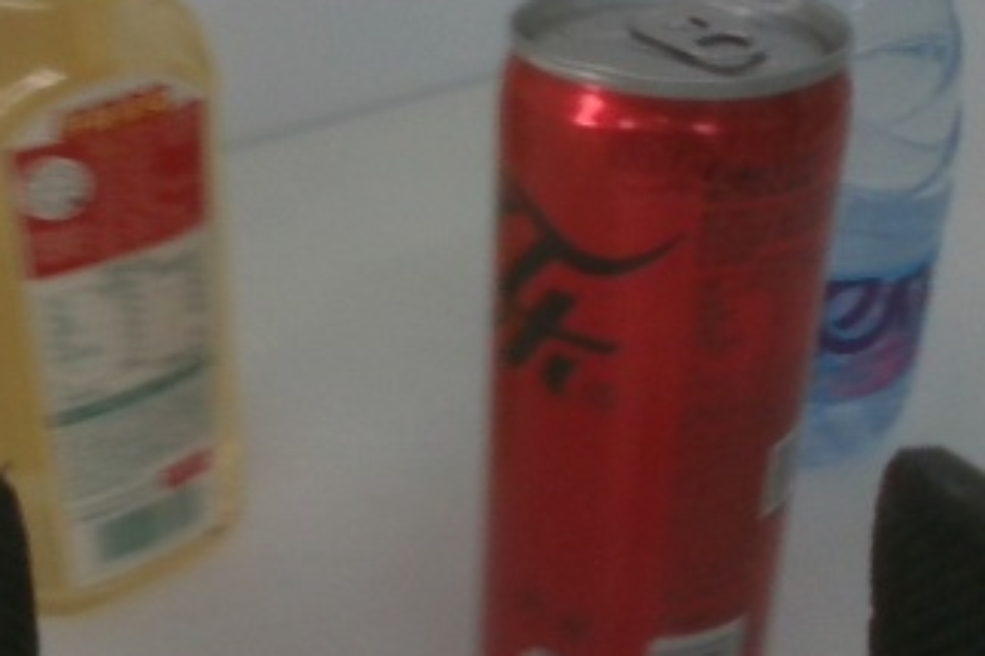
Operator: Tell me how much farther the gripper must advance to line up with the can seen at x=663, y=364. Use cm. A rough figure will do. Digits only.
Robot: 9
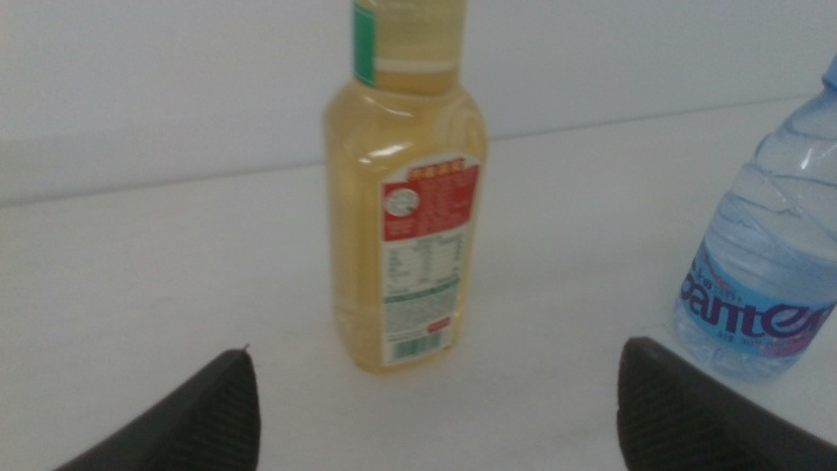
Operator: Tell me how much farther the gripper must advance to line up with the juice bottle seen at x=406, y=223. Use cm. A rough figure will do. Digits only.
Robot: 12
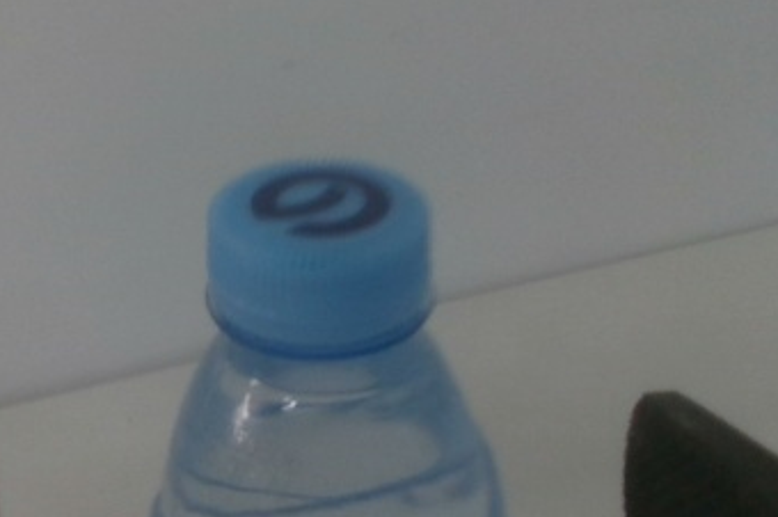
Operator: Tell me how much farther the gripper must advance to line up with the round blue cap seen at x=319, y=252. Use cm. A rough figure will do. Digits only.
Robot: 26
